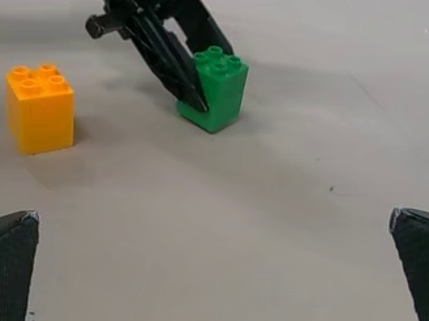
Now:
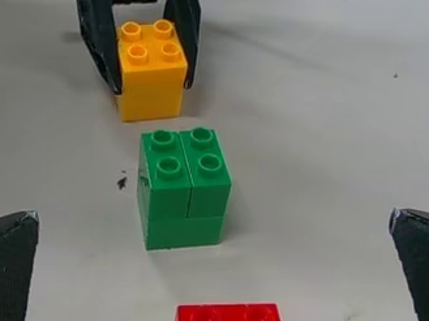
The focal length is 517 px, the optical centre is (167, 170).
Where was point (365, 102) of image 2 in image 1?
[307, 210]
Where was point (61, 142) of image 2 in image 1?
out of view
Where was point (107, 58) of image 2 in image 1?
moved
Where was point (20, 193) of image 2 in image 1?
out of view
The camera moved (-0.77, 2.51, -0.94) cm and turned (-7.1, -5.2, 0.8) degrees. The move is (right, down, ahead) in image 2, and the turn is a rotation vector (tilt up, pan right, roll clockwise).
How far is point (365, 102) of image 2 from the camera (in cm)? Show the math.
In image 1: (307, 210)
Lens distortion: small
Without the rotation = (307, 210) rotated by (7.1, 5.2, -0.8) degrees = (359, 144)
Shift in y = 144 - 102 = 42 px
Pixels from centre = 144 - 170 = -26 px
Depth = (focal length × move down - pixels from centre × move ahead) / shift = (517 × 2.51 - (-26) × (-0.94)) / 42 = (1297.67 - 24.44) / 42 = 1273.23 / 42 = 30.3 cm
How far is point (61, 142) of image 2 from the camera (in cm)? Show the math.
In image 1: out of view, so can't triangulate
Depth by eye ≈ 25.2 cm
